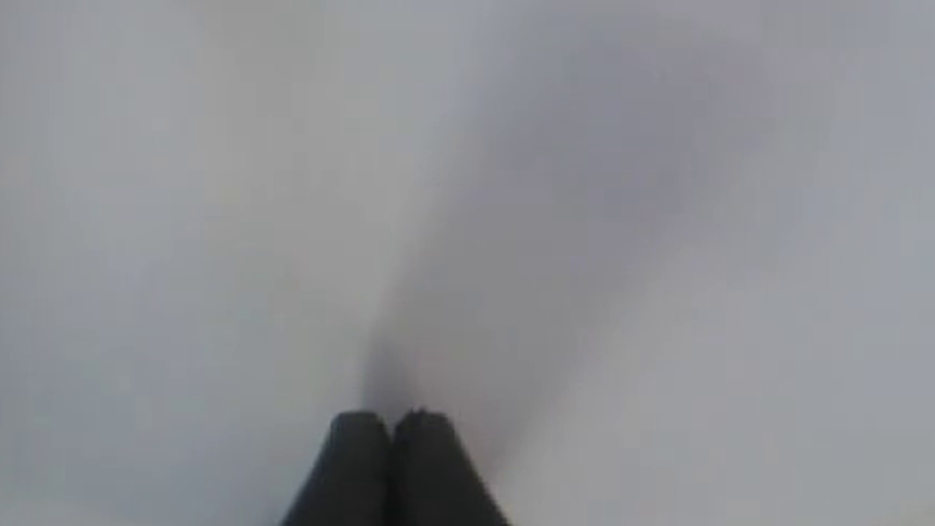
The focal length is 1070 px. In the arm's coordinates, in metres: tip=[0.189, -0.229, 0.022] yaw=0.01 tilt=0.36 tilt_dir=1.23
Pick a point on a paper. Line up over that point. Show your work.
Paper: pixel (225, 59)
Where the gripper would land: (382, 483)
Gap right in the picture ≈ -0.019 m
Gap up in the picture ≈ 0.048 m
Picture right, in the arm's axes = (cos(yaw), sin(yaw)) = (cos(0.01), sin(0.01)) = (1.000, 0.010)
Picture up, in the arm's axes = (-sin(yaw), cos(yaw)) = (-0.010, 1.000)
Move = gap right * picture right + gap up * picture up = -0.019 * (1.000, 0.010) + 0.048 * (-0.010, 1.000) = (-0.019, 0.048) m
Goal = tip + move = (0.189, -0.229) + (-0.019, 0.048) = (0.170, -0.181) m
Distance to move = sqrt((-0.019)^2 + 0.048^2) = 0.052 m
Lined up to begin with (within 0.02 m)? 0.052 >= 0.02, so no
